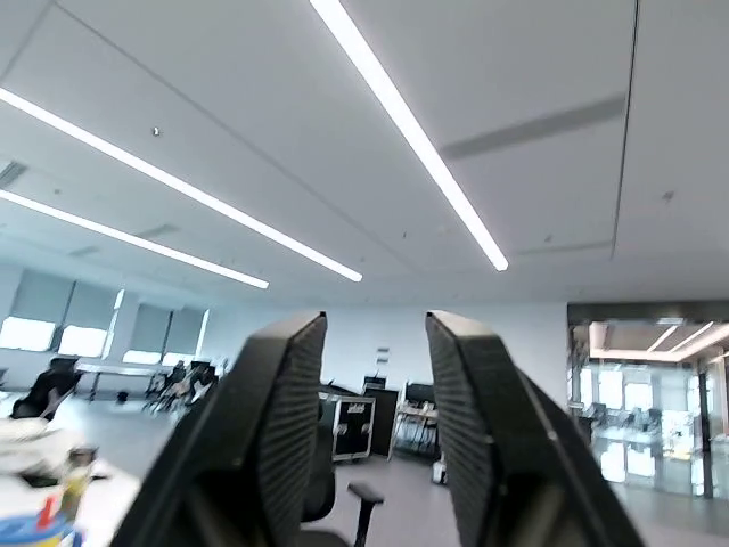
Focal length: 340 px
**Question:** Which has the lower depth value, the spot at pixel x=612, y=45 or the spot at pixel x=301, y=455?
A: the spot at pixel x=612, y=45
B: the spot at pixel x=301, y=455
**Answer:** B

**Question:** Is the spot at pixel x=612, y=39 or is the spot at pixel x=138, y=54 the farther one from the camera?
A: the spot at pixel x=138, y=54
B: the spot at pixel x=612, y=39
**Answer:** A

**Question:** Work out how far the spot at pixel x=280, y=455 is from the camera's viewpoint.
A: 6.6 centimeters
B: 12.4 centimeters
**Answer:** A

